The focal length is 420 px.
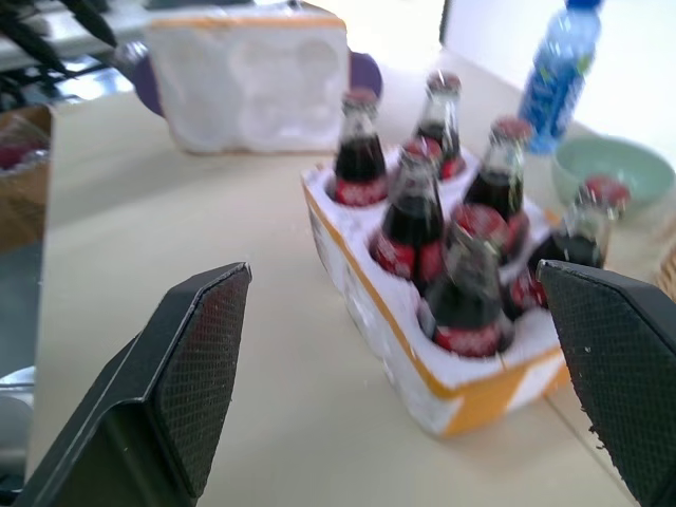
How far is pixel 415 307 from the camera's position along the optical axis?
0.976 ft

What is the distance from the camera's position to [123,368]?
0.061m

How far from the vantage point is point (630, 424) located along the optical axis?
69 mm

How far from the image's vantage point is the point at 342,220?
362mm

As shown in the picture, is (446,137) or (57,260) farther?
(57,260)

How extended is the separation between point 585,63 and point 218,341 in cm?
64.7

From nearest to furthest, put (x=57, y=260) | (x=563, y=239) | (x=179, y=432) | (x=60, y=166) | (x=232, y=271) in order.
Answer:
(x=179, y=432) < (x=232, y=271) < (x=563, y=239) < (x=57, y=260) < (x=60, y=166)

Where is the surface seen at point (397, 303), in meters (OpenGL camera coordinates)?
(0.046, -0.036, -0.300)

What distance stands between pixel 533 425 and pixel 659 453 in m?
0.307

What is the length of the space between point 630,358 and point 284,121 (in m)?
0.558

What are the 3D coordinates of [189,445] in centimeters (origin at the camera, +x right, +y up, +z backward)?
(-2.3, -3.1, -6.6)

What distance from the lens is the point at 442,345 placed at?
26.9cm

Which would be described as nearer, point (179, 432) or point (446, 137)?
point (179, 432)

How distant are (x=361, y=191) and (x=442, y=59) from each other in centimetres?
69.3

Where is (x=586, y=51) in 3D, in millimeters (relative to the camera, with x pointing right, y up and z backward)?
(330, 263, -536)

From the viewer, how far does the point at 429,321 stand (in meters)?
0.270

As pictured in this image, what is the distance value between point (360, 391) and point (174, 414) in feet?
1.019

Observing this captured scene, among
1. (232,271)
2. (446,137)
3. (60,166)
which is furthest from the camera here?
(60,166)

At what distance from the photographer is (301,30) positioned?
19.45 inches

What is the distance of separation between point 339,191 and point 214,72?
10.95 inches

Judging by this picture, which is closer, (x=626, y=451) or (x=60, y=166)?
(x=626, y=451)

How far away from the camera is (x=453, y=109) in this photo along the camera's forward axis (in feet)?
1.244

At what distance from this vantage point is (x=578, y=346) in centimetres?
8.6
